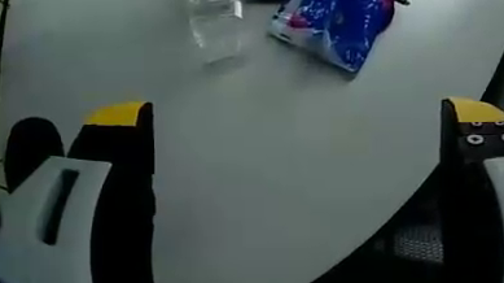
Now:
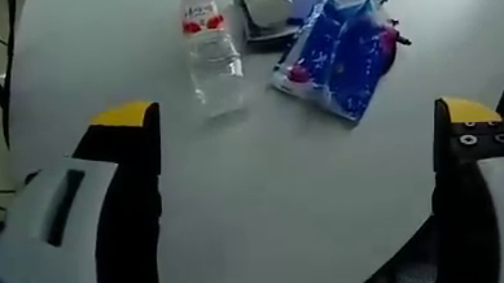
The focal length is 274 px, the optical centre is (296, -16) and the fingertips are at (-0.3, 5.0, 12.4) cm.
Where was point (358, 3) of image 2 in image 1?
out of view
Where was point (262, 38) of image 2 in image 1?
out of view
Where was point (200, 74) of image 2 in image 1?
[199, 18]
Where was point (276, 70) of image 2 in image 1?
[275, 19]
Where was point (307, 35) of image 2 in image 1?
out of view
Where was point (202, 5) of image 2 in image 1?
out of view
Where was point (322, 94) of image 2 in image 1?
[321, 42]
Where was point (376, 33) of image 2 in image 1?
out of view
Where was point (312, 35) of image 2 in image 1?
out of view
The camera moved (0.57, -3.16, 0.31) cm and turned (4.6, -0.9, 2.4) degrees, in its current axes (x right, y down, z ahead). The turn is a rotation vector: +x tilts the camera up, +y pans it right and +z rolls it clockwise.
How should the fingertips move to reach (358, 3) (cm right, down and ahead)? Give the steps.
In image 1: out of view, so can't triangulate
Depth by eye ~ 32.3 cm
Right of the camera = (x - centre x) * depth / focal length = (358 - 296) * 32.3 / 274 = 7.3 cm
Down from the camera = (y - centre y) * depth / focal length = (3 - (-16)) * 32.3 / 274 = 2.2 cm
From the fingertips = (right, down, depth) - fingertips = (7.3, 2.2, 32.3) - (-0.3, 5.0, 12.4) = (7.6, -2.8, 19.9) cm
Between the fingers? no
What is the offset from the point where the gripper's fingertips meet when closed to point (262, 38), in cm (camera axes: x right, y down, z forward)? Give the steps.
In image 1: out of view, so can't triangulate
Depth by eye ~ 31.7 cm
Right of the camera ~ -4.1 cm
Down from the camera ~ 6.4 cm
From the fingertips = (right, down, depth) - fingertips = (-4.1, 6.4, 31.7) - (-0.3, 5.0, 12.4) = (-3.8, 1.4, 19.3) cm
Between the fingers? no
